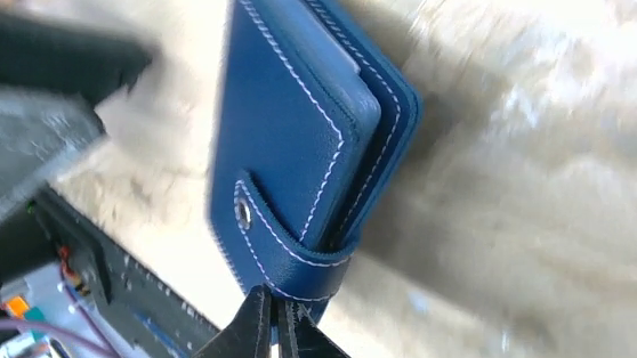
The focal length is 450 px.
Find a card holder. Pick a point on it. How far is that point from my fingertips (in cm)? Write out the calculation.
Where the fingertips would meet: pixel (276, 298), depth ≈ 14.9 cm
Card holder: pixel (321, 116), depth ≈ 9.5 cm
Ahead = object depth − fingertip depth = 9.5 − 14.9 = -5.4 cm
Right of the fingertips ≈ 1.0 cm
Down from the fingertips ≈ -4.5 cm
Straight-line distance = √(ahead² + right² + down²) = √((-5.4)² + 1.0² + (-4.5)²) = 7.1 cm
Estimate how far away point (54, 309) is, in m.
0.64
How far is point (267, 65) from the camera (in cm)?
11.0
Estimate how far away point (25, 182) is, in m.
0.15
